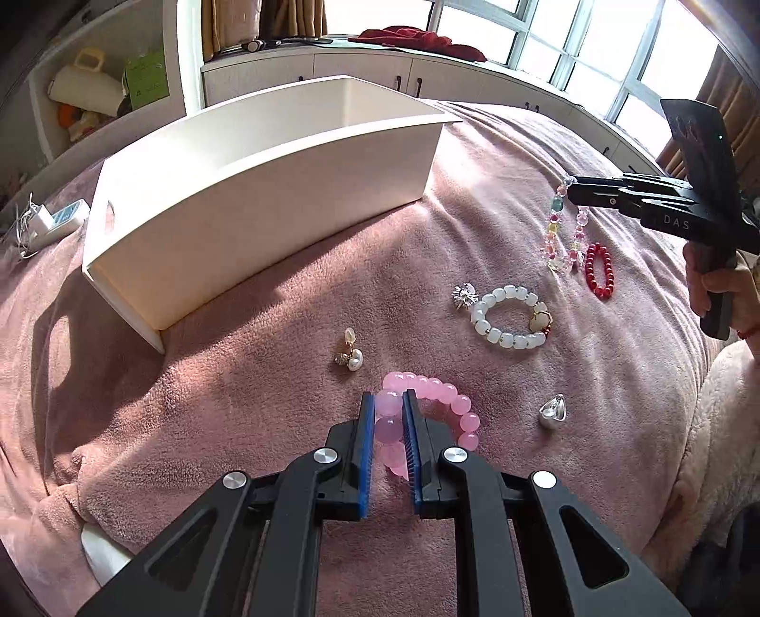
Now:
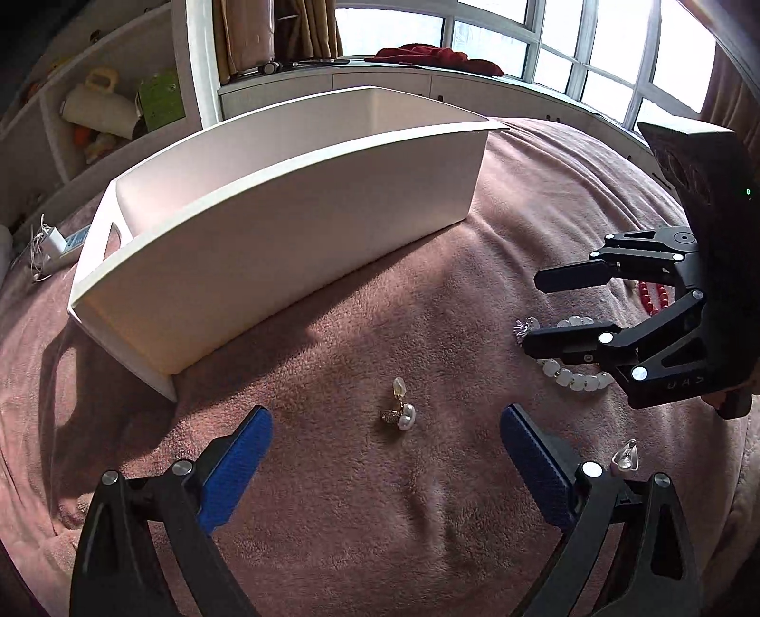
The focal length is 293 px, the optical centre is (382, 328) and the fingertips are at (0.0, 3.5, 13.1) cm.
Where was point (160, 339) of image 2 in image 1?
[154, 299]
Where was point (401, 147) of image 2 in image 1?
[364, 138]
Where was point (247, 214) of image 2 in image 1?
[232, 196]
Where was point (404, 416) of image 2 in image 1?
[353, 359]
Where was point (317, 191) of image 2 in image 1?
[292, 175]
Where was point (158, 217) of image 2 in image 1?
[152, 195]
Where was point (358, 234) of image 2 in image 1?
[323, 209]
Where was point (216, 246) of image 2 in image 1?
[207, 219]
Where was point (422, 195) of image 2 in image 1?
[383, 178]
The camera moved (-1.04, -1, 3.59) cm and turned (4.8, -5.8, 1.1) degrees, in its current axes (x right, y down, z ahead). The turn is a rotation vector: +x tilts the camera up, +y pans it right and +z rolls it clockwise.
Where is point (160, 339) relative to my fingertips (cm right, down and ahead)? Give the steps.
In image 1: (154, 299)
Lens distortion: too large to triangulate
Depth by eye ≈ 12.6 cm
Right of the camera ≈ -12.1 cm
Down from the camera ≈ 0.6 cm
Offset = (right, down, depth) - fingertips = (-12.1, 0.6, 12.6) - (0.0, 3.5, 13.1) = (-12.1, -2.9, -0.5) cm
Would closing now pinch that exact spot? no
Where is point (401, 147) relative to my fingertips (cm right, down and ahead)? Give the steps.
In image 1: (364, 138)
Lens distortion: too large to triangulate
Depth by eye ≈ 13.7 cm
Right of the camera ≈ 1.0 cm
Down from the camera ≈ -9.8 cm
Offset = (right, down, depth) - fingertips = (1.0, -9.8, 13.7) - (0.0, 3.5, 13.1) = (1.0, -13.3, 0.6) cm
Would closing now pinch that exact spot? no
